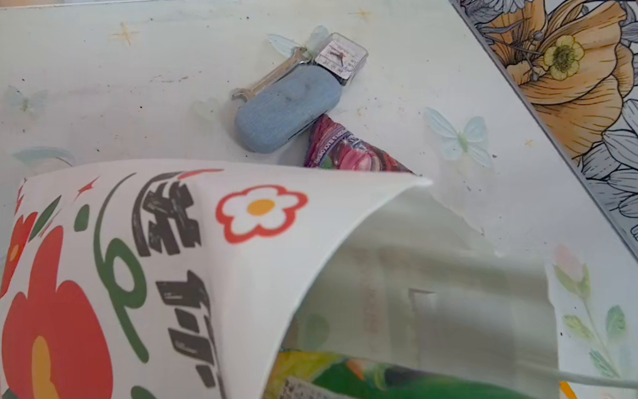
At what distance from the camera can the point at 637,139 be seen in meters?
0.734

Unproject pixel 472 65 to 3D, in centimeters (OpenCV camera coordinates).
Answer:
(23.5, -20.4, 74.2)

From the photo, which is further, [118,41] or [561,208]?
[561,208]

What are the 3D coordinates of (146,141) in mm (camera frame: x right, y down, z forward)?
(-189, -60, 430)

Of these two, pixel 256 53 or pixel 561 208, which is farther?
pixel 561 208

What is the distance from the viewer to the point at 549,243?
2.057ft

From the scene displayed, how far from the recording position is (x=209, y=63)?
0.514m

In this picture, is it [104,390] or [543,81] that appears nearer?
[104,390]

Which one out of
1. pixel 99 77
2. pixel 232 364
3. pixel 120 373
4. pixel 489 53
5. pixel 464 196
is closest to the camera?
pixel 232 364

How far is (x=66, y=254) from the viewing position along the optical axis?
5.06 inches

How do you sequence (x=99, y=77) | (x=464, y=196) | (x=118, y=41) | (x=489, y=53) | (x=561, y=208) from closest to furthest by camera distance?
(x=99, y=77)
(x=118, y=41)
(x=464, y=196)
(x=561, y=208)
(x=489, y=53)

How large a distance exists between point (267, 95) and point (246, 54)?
9.9cm

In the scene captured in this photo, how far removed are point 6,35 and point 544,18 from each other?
81.2cm

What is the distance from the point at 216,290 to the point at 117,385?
0.157 ft

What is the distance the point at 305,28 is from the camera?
61.7 centimetres

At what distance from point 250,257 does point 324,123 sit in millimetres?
433

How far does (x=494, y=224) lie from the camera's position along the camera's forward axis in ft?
1.965

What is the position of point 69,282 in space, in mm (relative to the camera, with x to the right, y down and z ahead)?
(-82, 25, 126)

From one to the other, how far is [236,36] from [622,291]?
59.3 cm

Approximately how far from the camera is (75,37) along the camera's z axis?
1.466 ft

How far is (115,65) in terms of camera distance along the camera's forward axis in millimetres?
454

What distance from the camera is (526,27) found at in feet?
2.670

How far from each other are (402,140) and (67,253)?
512mm
